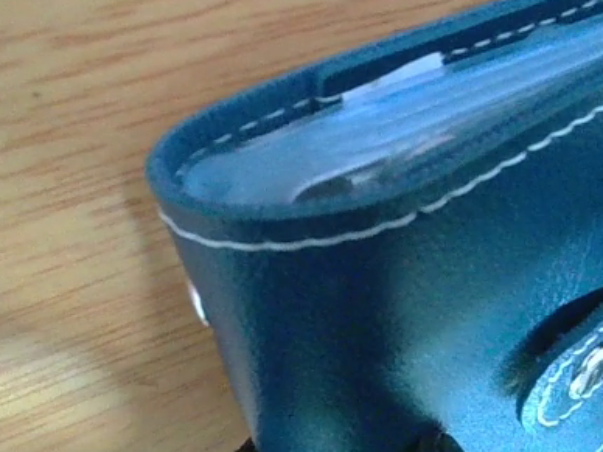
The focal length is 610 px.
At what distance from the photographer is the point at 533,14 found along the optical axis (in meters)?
0.065

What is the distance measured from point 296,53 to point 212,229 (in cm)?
2.0

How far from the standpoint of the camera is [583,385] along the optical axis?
0.300ft

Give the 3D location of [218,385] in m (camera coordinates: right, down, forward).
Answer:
(-0.011, 0.022, 0.083)

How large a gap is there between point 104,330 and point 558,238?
54mm

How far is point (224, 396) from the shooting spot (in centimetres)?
8.5

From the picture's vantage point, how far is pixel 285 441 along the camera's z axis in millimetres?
71

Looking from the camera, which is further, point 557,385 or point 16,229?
point 557,385

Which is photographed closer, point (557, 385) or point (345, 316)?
point (345, 316)

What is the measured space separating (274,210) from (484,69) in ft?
0.093

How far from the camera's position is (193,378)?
8.0 centimetres

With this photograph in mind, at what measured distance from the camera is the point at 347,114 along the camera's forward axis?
6.0 cm

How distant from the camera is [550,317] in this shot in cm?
8.1

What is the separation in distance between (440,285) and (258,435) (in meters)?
0.029

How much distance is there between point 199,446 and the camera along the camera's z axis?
0.089 meters

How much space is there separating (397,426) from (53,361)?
42 millimetres

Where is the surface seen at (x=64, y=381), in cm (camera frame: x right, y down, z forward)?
(-2.7, 1.8, 7.1)

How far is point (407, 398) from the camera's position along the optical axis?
0.074 meters

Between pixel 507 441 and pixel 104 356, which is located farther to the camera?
pixel 507 441

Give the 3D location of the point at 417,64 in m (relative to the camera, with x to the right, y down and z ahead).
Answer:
(0.012, -0.017, 0.062)
